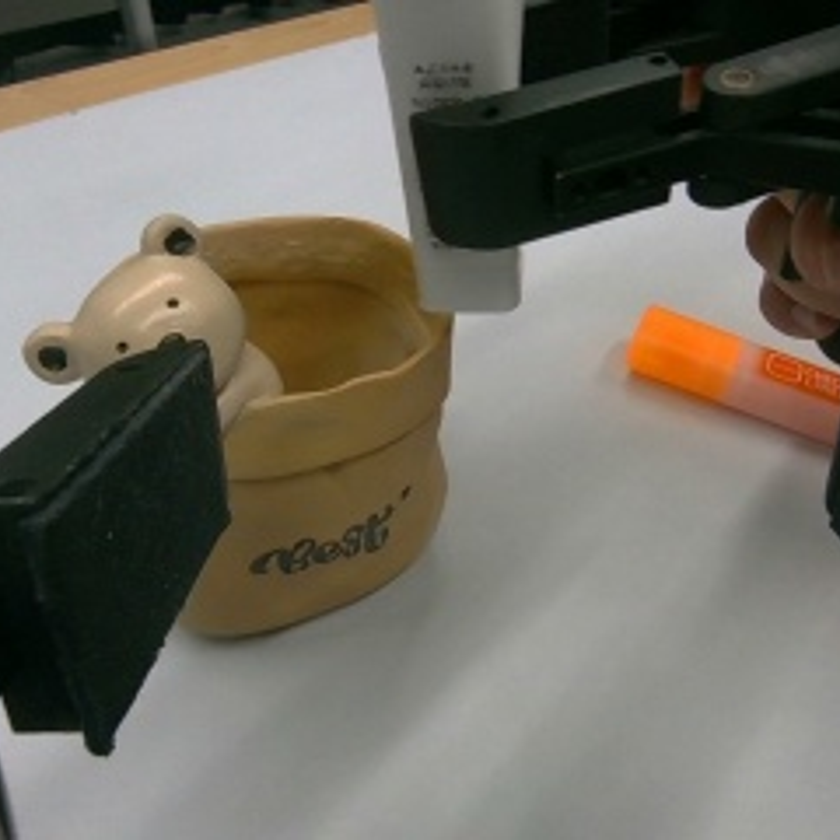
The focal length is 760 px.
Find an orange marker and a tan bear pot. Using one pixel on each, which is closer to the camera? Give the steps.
Orange marker: at (736, 372), depth: about 25.9 cm
Tan bear pot: at (316, 449), depth: about 15.2 cm
Comparison: 15.2 < 25.9
Closer to the camera: tan bear pot
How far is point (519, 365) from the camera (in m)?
0.276
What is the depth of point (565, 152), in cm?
11.2
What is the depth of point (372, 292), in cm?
19.6
